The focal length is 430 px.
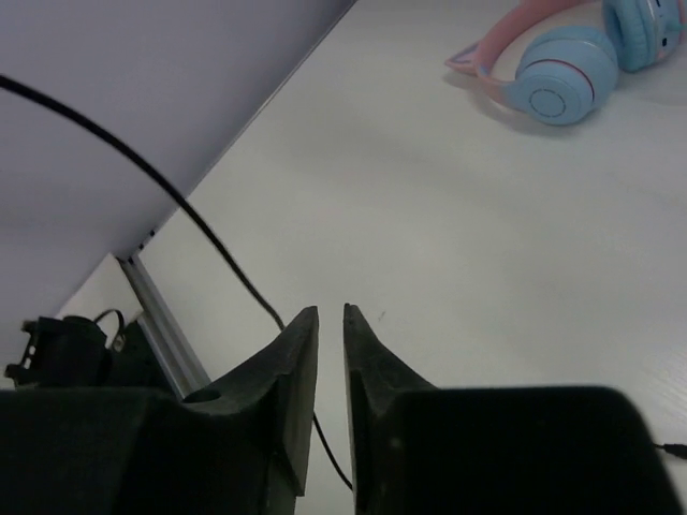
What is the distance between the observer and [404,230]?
0.445 m

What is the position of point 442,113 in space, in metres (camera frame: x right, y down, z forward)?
(0.113, -0.171, 0.490)

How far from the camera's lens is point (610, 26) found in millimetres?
395

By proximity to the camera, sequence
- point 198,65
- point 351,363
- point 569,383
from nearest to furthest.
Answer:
point 351,363 < point 569,383 < point 198,65

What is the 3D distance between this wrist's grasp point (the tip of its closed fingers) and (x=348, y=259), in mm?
316

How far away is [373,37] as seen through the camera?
2.063 feet

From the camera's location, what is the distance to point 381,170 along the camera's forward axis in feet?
1.638

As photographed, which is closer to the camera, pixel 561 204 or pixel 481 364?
pixel 481 364

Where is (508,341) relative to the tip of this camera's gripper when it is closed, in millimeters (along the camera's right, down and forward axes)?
(137, 47, 194)

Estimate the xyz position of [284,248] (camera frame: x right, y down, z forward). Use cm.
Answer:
(-7.4, -1.5, 52.1)

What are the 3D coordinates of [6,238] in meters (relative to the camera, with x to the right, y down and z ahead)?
(-0.508, -0.033, 0.629)

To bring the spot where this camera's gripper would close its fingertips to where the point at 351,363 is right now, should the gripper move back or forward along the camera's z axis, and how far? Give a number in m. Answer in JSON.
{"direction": "back", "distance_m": 0.056}

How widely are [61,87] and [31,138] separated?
0.084 meters

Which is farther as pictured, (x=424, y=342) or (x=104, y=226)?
(x=104, y=226)

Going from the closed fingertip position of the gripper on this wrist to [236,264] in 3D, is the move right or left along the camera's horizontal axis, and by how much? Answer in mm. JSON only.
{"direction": "left", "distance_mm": 135}

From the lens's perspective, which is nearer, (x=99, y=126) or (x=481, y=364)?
(x=481, y=364)

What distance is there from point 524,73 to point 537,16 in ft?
0.497

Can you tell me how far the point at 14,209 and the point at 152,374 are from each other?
34.0cm

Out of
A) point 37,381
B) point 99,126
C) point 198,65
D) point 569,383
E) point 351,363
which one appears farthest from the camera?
point 198,65

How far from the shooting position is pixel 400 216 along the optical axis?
454mm

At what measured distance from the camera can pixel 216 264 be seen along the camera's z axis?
57.4cm

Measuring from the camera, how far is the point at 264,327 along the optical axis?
481mm

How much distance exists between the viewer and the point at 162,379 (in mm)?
523

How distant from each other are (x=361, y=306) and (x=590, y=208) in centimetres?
22.5

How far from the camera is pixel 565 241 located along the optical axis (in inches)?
14.00

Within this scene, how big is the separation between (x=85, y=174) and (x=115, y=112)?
10.7 cm

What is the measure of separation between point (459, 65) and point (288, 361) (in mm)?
475
